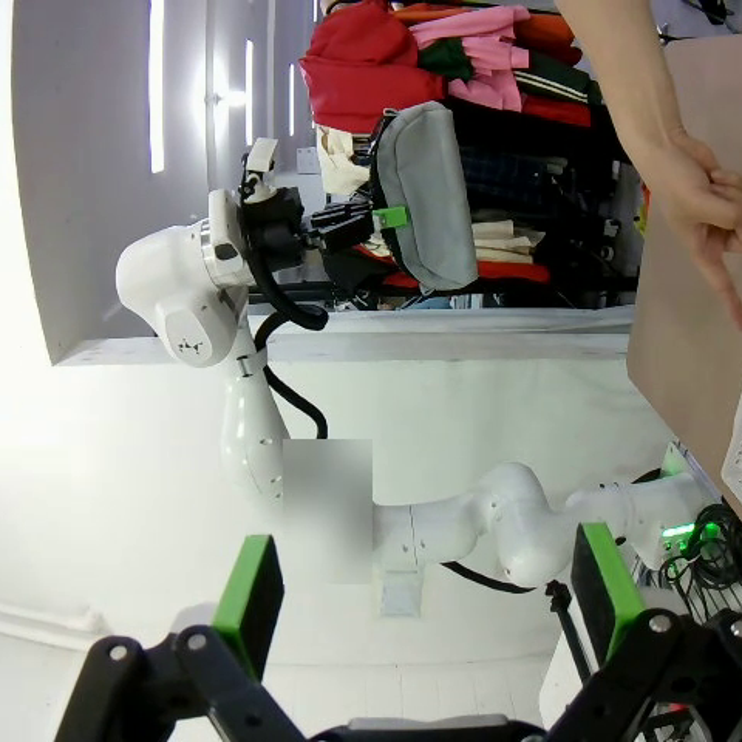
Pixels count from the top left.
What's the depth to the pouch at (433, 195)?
About 590 mm
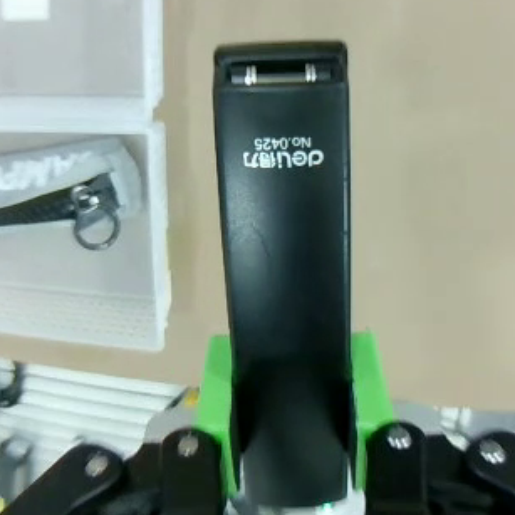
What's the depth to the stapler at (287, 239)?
About 117 mm
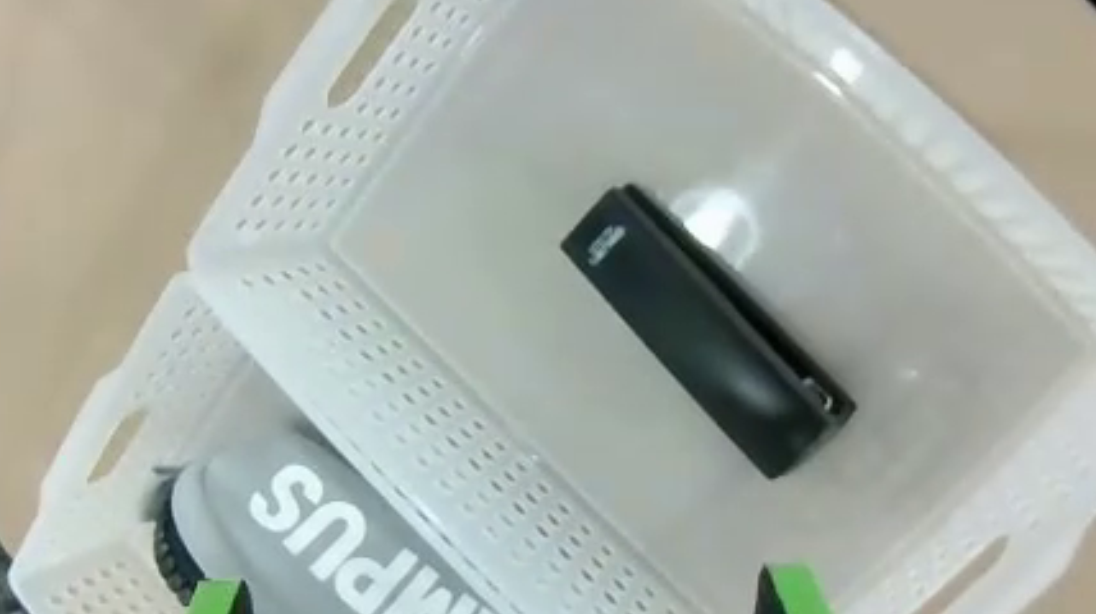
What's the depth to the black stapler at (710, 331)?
About 297 mm
